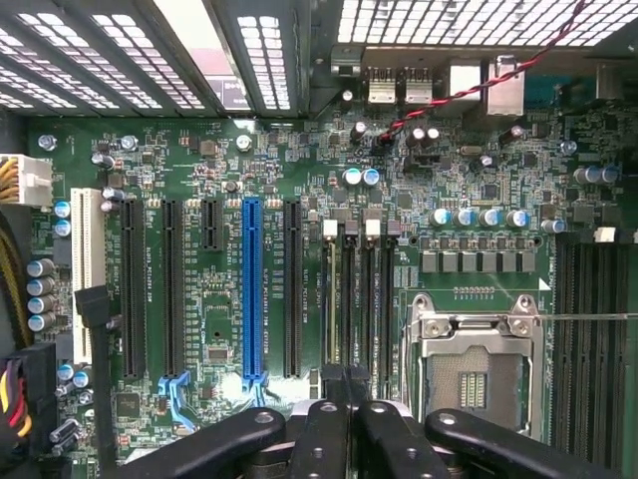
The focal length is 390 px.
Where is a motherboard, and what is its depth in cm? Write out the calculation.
Location: (262, 251)
Endpoints: (55, 296), (630, 285)
Apparent span = sqrt((630 - 55)^2 + (296 - 285)^2) = 575 px
Real span: about 30.5 cm
Distance = focal length * real span / apparent span = 390 * 30.5 / 575 = 20.7 cm
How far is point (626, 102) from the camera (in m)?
0.21
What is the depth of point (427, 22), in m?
0.15
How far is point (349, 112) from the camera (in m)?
0.20
